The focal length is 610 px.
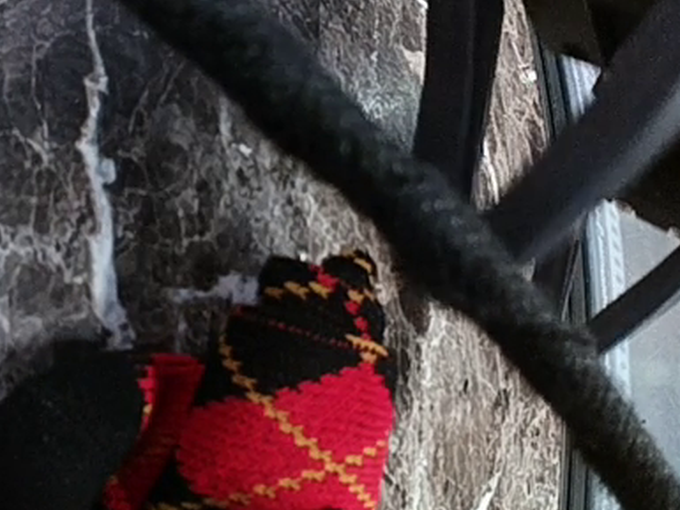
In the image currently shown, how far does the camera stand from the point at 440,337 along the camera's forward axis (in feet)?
0.603

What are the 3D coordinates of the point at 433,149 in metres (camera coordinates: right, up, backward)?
(0.016, 0.017, -0.099)

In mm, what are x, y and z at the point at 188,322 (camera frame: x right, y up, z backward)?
(-29, -13, -113)

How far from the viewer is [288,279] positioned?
10.2 cm

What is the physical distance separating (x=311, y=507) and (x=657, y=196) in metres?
0.125

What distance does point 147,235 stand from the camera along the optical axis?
0.108 m

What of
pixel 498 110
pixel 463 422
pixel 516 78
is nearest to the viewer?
pixel 463 422

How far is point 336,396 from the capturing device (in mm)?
94

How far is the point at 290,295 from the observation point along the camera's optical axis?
0.100 metres

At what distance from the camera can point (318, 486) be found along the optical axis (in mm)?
90

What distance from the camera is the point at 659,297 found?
0.145m

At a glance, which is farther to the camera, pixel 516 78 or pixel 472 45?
pixel 516 78

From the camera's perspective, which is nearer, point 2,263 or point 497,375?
point 2,263

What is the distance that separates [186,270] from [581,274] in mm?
256

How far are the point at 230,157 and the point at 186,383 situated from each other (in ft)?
0.174

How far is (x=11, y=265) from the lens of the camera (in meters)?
0.086

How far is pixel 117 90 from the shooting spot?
0.351 feet

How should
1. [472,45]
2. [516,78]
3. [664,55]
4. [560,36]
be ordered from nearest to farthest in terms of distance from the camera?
[664,55] → [472,45] → [560,36] → [516,78]

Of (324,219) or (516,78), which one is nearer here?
(324,219)

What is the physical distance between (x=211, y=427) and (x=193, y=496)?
0.037 ft

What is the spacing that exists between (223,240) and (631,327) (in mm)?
105

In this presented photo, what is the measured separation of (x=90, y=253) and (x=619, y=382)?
1.080 ft

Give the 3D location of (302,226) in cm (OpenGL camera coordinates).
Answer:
(-0.9, 0.7, -14.2)
